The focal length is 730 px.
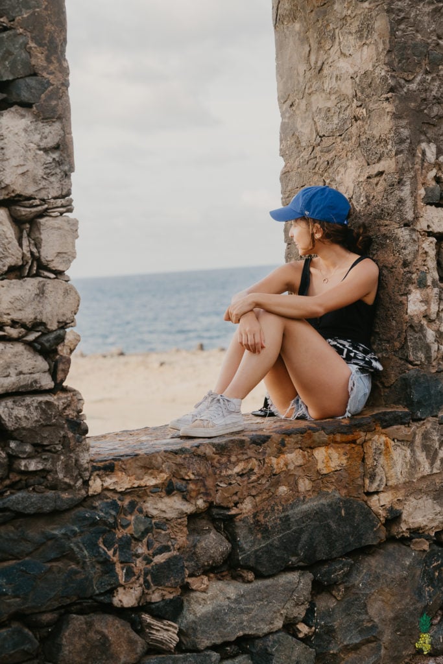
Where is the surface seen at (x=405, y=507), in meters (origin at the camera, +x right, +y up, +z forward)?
(0.81, -0.77, 3.21)

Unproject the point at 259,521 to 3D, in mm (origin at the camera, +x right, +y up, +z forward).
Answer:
(144, -728, 2799)

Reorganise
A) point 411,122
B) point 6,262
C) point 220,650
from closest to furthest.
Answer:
1. point 6,262
2. point 220,650
3. point 411,122

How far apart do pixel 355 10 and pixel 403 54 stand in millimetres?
303

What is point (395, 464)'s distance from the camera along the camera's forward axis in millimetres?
3176

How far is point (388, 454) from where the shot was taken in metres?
3.15

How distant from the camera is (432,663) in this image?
125 inches

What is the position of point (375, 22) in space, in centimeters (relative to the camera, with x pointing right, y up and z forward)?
(67, 135, 318)

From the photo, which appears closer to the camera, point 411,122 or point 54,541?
point 54,541

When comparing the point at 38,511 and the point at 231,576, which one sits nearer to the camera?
the point at 38,511

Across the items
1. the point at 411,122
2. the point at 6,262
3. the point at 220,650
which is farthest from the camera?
the point at 411,122

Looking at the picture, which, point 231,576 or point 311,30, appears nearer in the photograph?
point 231,576

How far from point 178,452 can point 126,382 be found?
11992 mm

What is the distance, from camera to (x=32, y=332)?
2346 millimetres

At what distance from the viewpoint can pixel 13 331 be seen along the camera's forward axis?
7.54 feet

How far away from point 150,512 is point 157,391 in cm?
1038

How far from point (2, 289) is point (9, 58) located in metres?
0.72

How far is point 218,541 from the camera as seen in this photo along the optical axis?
270 cm

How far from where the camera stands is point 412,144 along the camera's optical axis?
3180 millimetres

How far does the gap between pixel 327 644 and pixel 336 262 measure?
5.35 feet

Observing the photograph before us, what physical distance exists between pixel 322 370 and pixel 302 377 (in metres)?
0.09

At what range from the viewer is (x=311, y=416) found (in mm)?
3139

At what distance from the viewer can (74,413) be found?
240 cm
